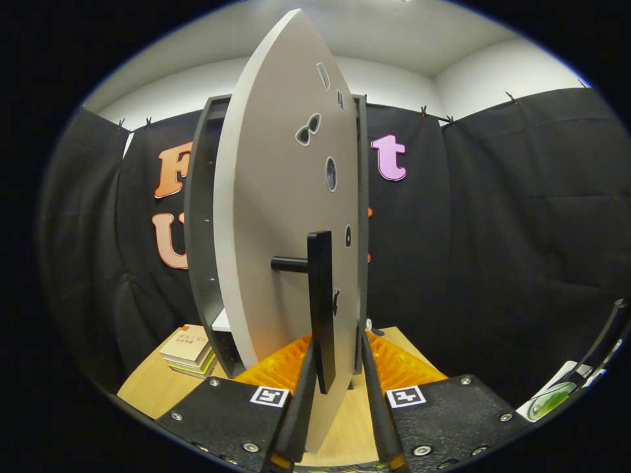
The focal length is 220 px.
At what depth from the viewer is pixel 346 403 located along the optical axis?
0.11m

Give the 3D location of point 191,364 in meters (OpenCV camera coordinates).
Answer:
(-0.110, 0.120, 0.127)

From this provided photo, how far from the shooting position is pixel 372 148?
0.27 metres

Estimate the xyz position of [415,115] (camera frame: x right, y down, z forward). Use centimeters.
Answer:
(15.3, -22.9, 26.8)

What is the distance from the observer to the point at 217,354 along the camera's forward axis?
114 mm

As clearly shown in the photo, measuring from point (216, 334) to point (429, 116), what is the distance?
0.42 m

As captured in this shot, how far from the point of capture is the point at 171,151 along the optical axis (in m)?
0.23

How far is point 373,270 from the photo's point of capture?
27.1 centimetres

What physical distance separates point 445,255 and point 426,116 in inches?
10.39

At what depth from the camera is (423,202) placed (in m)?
0.27

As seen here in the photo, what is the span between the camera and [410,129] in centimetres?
26.8

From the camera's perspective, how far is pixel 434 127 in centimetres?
26.8

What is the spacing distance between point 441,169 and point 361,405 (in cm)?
34.7

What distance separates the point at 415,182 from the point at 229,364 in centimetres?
32.0
